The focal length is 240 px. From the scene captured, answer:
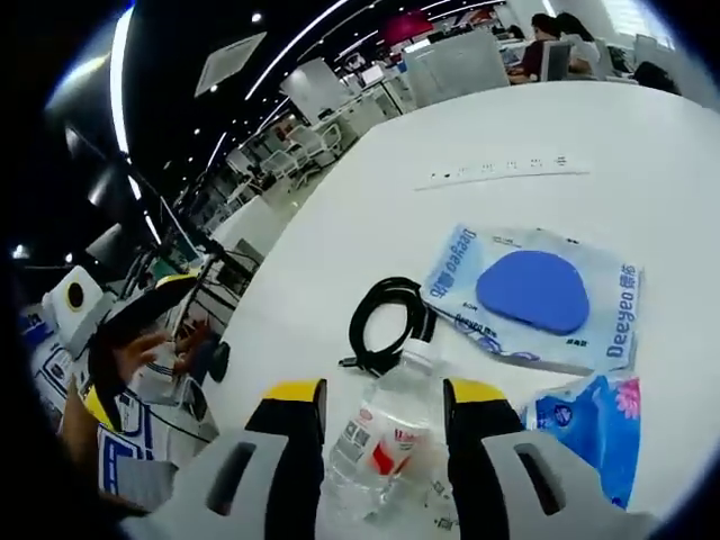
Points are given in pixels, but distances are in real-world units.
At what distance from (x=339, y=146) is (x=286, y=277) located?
3121 millimetres

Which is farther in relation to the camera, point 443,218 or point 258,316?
point 258,316

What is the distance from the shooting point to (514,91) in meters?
0.499

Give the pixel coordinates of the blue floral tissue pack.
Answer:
[585,416]

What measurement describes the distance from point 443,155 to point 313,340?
43.3 centimetres

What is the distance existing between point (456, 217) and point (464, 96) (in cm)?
72.5

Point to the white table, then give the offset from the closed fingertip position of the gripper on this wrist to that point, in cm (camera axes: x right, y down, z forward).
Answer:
(338, 226), offset (-9.8, -15.7, 37.0)

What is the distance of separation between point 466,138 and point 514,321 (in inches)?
17.23

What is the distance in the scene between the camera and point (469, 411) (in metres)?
0.075

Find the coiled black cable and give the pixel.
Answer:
(386, 324)

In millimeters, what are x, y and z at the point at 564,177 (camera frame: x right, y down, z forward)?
(266, -139, 240)

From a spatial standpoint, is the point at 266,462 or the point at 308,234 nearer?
the point at 266,462

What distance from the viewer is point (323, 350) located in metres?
0.304

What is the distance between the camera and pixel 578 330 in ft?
0.464

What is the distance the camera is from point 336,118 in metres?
2.830

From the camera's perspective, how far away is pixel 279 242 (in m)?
0.662

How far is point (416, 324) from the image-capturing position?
0.778 ft

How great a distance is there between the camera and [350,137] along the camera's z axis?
305.8 centimetres

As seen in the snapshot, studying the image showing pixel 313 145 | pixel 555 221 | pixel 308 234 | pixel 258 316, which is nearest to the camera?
pixel 555 221

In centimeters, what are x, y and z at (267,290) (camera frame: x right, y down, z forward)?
(-26.2, 3.9, 51.3)
